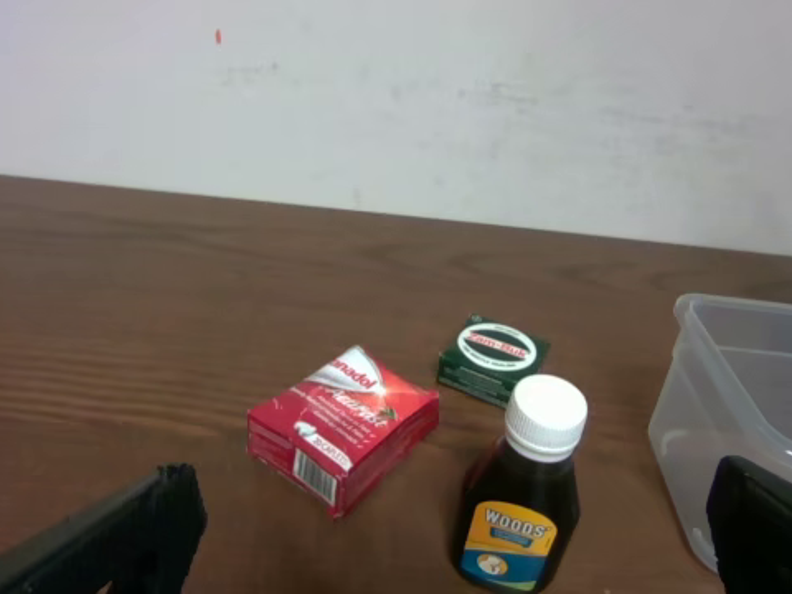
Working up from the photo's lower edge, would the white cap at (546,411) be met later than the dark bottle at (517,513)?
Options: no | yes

yes

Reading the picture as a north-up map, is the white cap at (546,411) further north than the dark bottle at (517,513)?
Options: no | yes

yes

